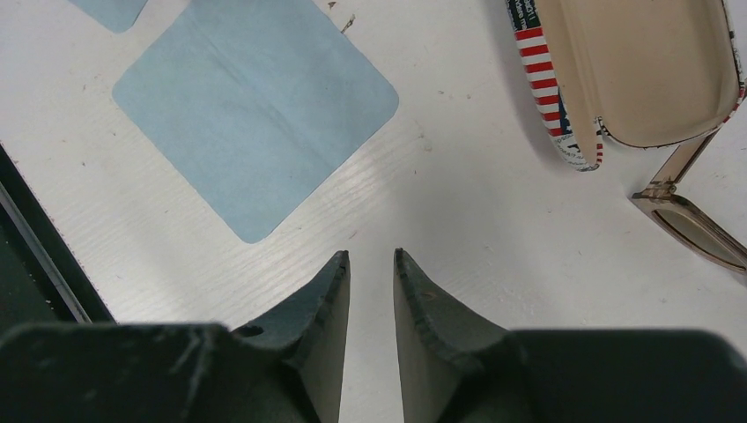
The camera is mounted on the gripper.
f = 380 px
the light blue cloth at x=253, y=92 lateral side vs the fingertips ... left
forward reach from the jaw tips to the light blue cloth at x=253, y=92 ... 13 cm
